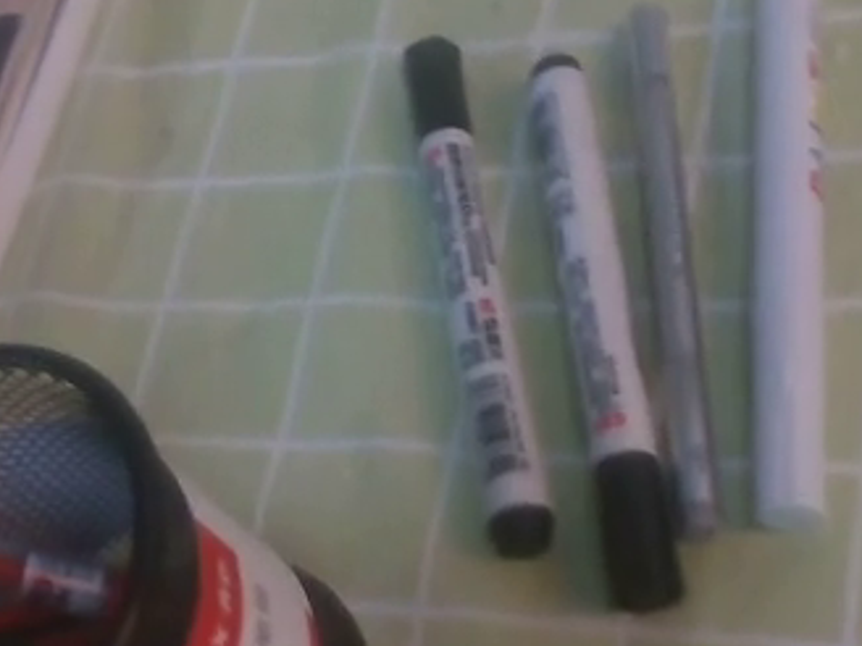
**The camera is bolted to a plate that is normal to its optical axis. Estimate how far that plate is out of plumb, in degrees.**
51

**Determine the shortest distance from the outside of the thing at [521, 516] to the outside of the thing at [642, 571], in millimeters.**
10

